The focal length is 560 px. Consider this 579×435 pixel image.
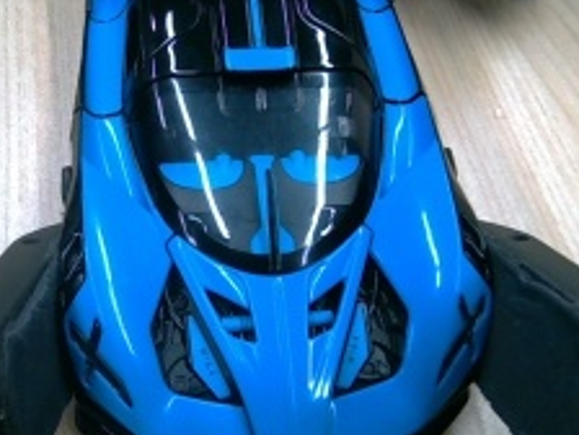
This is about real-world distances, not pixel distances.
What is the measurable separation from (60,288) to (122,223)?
13 millimetres

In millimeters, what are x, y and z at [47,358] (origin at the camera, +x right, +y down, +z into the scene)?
(-32, 18, 70)

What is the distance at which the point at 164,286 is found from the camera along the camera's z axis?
0.073 metres

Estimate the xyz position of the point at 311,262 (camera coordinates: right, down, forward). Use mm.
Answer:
(3, 6, 75)

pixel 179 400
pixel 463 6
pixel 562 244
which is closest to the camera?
pixel 179 400

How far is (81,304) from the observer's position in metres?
0.073

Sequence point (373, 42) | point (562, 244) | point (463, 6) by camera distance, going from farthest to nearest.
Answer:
point (463, 6)
point (562, 244)
point (373, 42)

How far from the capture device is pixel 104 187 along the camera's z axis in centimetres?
7.7

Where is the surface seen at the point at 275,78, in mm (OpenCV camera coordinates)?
(-2, -20, 82)

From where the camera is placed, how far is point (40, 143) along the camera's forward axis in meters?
0.119

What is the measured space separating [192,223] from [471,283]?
39 mm

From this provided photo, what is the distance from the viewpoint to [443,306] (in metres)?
0.078

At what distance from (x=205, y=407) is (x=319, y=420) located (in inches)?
0.56

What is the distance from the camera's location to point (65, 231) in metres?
0.078

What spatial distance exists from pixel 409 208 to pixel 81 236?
0.046 metres

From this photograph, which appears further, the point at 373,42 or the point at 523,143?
the point at 523,143

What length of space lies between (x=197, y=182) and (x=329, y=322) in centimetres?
2.6

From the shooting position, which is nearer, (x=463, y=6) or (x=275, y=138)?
(x=275, y=138)

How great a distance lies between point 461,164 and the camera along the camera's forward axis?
12.8 centimetres

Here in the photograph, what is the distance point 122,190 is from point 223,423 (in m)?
0.034

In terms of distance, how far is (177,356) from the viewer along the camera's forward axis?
0.071 metres

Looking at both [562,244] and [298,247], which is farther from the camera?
[562,244]

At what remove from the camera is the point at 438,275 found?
79 millimetres
